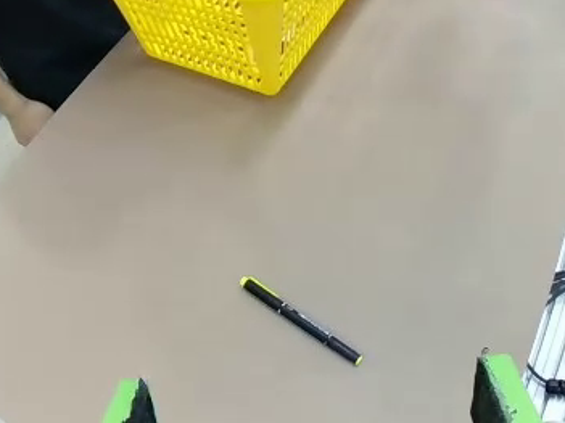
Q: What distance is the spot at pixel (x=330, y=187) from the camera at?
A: 60 centimetres
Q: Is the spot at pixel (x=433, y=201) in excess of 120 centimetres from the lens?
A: no
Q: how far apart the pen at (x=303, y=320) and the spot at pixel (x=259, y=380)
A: 7 centimetres
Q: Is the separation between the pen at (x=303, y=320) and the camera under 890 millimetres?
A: yes
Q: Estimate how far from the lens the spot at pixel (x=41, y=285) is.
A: 56 centimetres
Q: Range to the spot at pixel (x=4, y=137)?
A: 189 centimetres
